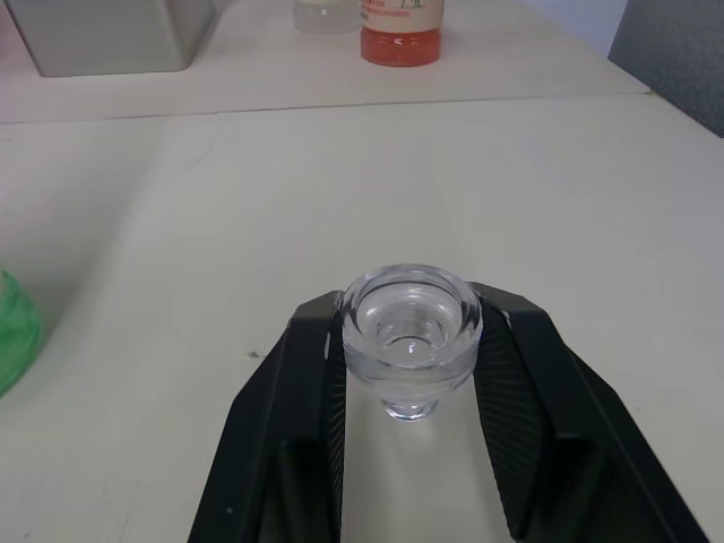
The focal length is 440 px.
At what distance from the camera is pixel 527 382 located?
0.06m

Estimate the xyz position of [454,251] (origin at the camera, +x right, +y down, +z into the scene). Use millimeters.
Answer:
(35, -6, 173)

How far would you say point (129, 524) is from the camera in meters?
0.10

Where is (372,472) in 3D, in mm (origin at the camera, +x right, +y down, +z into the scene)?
(2, 50, 109)

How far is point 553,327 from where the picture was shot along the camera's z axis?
0.238ft

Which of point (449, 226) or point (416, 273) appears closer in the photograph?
point (416, 273)

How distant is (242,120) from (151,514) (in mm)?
218

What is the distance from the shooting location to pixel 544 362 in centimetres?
6.6

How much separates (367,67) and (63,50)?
0.703 ft

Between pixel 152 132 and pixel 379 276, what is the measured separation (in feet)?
0.72

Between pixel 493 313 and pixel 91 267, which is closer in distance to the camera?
pixel 493 313

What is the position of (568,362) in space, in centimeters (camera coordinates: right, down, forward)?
(3.1, 1.4, 6.6)

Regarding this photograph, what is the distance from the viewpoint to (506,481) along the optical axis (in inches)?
2.80

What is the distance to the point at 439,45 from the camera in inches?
13.42

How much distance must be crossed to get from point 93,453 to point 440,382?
0.320 feet

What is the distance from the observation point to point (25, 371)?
0.14 metres

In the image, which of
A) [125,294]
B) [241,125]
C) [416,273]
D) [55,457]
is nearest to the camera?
[416,273]

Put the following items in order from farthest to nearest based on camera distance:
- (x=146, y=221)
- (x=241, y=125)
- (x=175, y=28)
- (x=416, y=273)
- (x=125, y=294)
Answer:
1. (x=175, y=28)
2. (x=241, y=125)
3. (x=146, y=221)
4. (x=125, y=294)
5. (x=416, y=273)

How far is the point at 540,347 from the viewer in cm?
6.8

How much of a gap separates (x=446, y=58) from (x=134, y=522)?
346 mm

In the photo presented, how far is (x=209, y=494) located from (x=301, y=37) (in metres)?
0.40

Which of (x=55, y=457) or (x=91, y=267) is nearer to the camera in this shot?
(x=55, y=457)

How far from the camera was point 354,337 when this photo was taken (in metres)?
0.08
